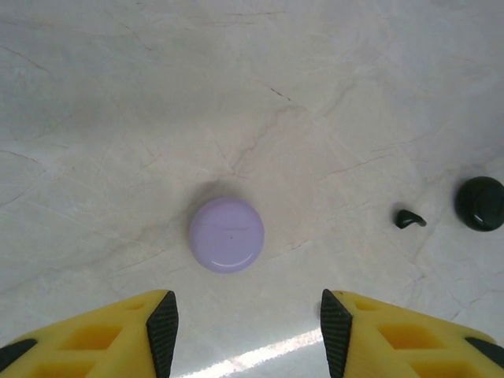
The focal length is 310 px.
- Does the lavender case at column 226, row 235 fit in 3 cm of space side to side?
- no
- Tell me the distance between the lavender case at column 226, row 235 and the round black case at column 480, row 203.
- About 22.6 cm.
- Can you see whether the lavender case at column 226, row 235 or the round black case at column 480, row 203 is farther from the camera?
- Farther: the round black case
